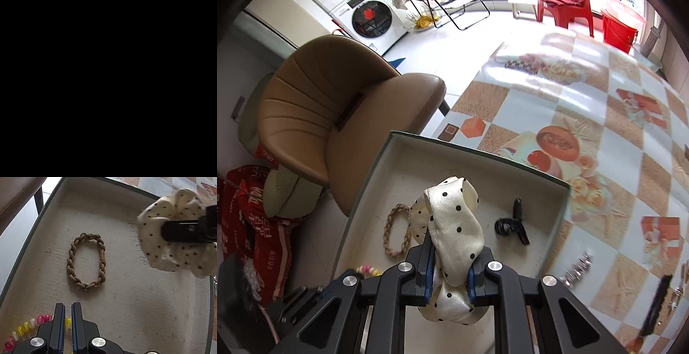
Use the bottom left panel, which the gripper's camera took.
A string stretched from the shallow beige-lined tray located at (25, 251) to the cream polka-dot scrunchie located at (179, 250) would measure 0.14 meters.
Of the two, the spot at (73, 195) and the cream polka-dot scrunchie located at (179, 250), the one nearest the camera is the cream polka-dot scrunchie located at (179, 250).
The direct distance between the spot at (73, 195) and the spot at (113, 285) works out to 0.13 meters.
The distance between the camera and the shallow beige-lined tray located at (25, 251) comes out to 0.14 meters.
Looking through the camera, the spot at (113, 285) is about 0.18 meters away.
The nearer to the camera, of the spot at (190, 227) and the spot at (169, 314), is the spot at (190, 227).
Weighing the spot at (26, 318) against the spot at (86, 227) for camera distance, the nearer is the spot at (26, 318).
